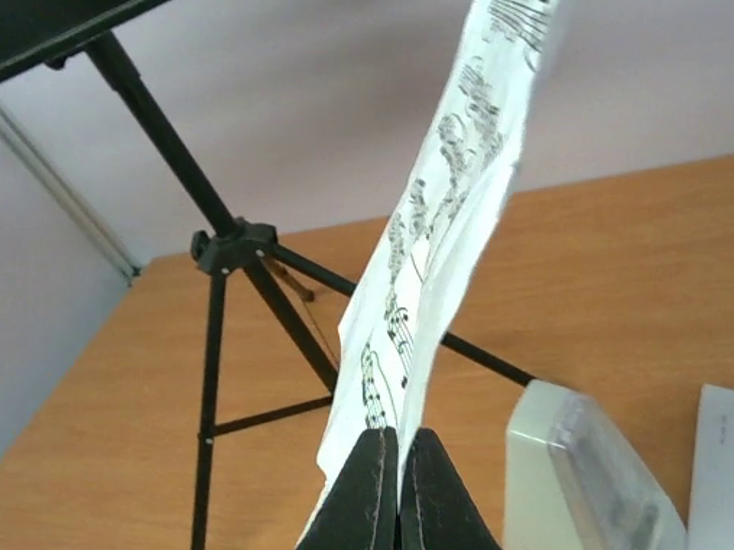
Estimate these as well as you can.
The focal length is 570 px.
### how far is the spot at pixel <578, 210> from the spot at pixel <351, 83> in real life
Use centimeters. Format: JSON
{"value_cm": 33.2}

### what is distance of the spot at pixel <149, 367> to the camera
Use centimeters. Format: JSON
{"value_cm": 82.7}

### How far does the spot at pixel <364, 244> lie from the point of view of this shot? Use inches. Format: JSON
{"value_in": 32.9}

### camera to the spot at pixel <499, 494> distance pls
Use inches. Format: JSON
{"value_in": 19.0}

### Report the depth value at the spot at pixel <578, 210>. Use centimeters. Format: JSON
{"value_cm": 70.5}

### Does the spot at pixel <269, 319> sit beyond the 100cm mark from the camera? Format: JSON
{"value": false}

